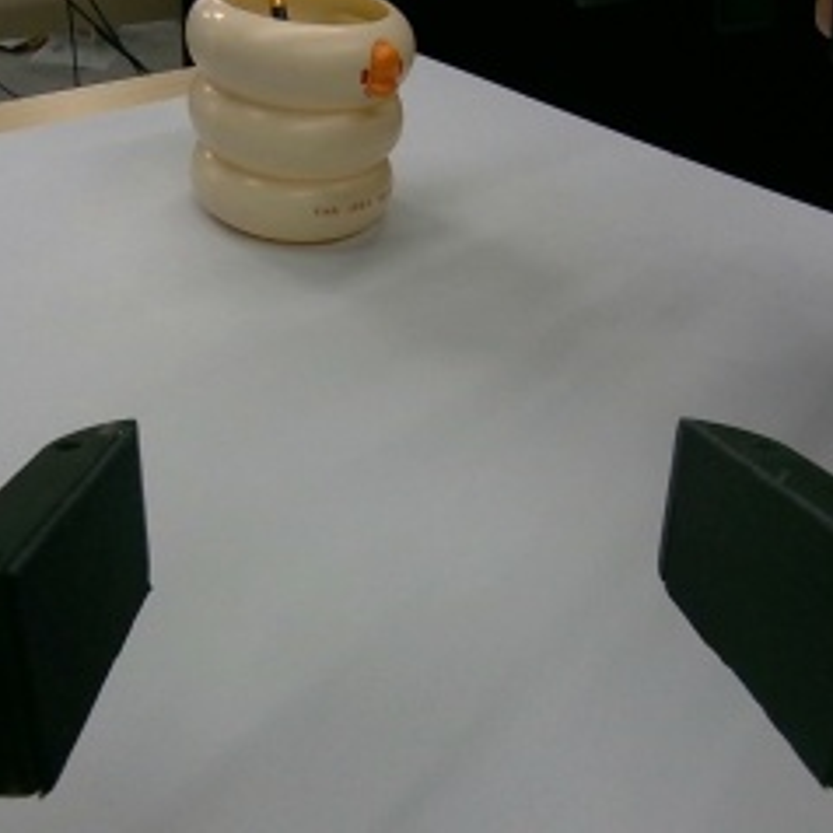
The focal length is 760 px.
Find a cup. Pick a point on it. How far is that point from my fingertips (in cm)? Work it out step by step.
Where the fingertips would meet: pixel (411, 463), depth ≈ 11.4 cm
Cup: pixel (292, 103), depth ≈ 32.1 cm
Forward = object depth − fingertip depth = 32.1 − 11.4 = 20.7 cm
Right of the fingertips ≈ -3.3 cm
Down from the fingertips ≈ -13.9 cm
Straight-line distance = √(forward² + right² + down²) = √(20.7² + (-3.3)² + (-13.9)²) = 25.2 cm
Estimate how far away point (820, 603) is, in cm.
7.5
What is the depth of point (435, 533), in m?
0.245
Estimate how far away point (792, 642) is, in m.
0.079
